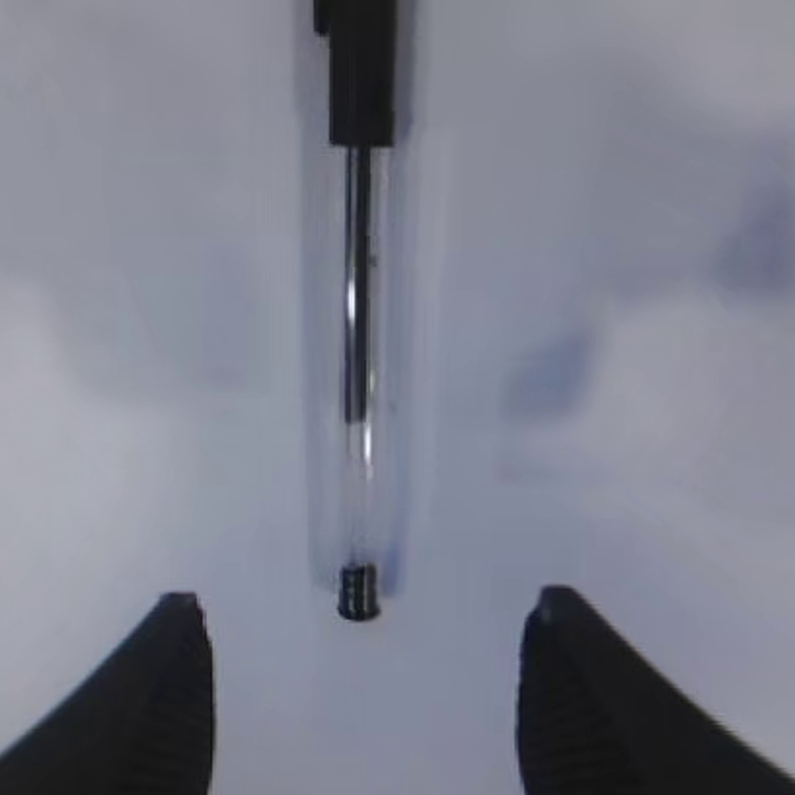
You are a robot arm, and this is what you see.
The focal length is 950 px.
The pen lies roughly 8.7 centimetres from the fingertips.
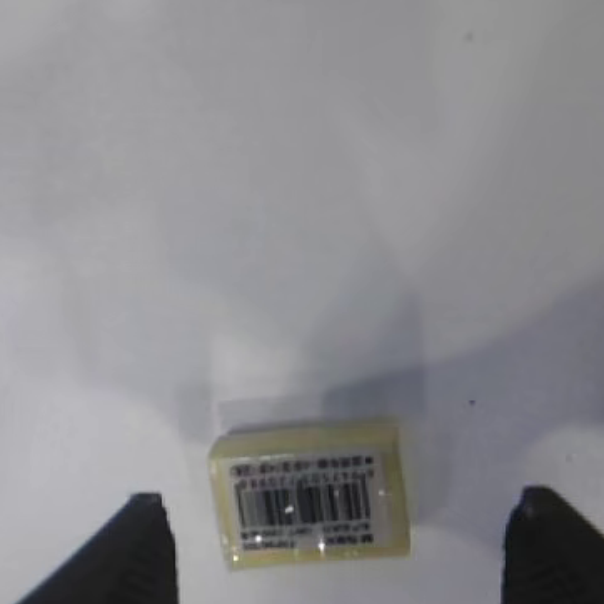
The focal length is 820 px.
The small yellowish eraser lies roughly 1.9 centimetres from the fingertips.
